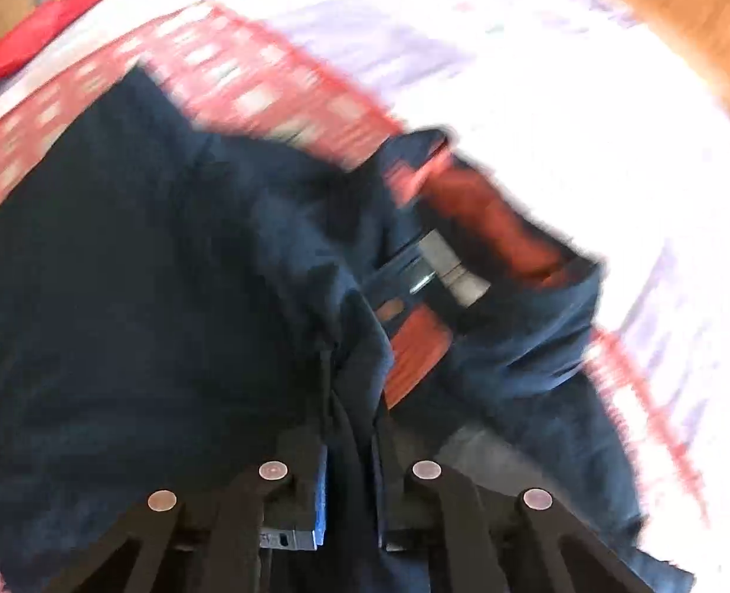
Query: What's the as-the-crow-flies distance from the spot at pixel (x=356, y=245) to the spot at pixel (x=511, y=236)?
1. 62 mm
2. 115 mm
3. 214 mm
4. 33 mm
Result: 2
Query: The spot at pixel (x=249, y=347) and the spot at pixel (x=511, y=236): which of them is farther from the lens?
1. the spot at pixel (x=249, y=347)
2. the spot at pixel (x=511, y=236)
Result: 2
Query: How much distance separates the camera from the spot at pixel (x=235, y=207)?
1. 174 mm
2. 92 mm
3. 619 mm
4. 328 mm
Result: 1
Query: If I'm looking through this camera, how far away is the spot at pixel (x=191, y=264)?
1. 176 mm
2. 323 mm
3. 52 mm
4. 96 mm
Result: 1
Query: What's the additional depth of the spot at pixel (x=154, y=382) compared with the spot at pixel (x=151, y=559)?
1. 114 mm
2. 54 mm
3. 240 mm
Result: 1
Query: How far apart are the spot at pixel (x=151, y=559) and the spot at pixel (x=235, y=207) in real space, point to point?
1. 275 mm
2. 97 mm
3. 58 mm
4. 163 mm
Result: 4
